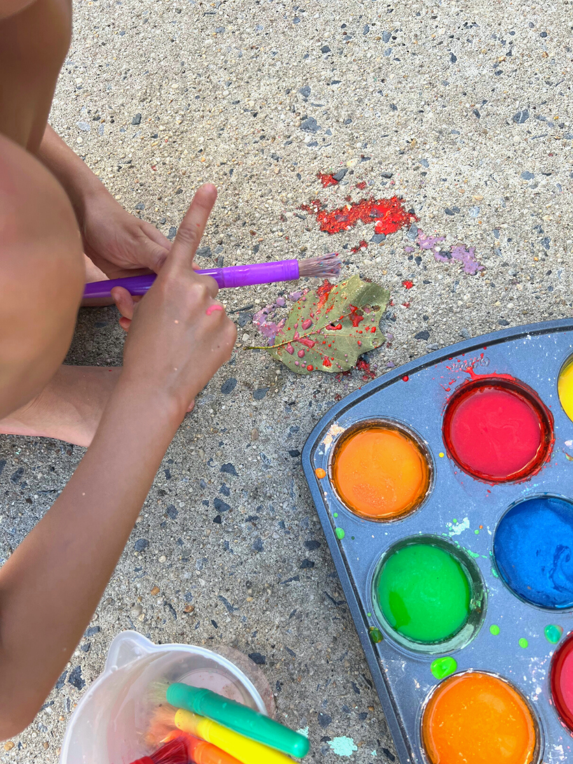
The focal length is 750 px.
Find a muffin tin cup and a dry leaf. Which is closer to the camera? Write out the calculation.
Muffin tin cup: pixel (473, 600), depth ≈ 42.2 cm
Dry leaf: pixel (332, 328), depth ≈ 48.4 cm
Depths: 42.2 < 48.4
Closer to the camera: muffin tin cup
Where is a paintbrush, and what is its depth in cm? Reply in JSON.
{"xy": [230, 275], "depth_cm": 41.2}
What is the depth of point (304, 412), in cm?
49.5
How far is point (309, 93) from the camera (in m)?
0.56
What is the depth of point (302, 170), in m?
0.55
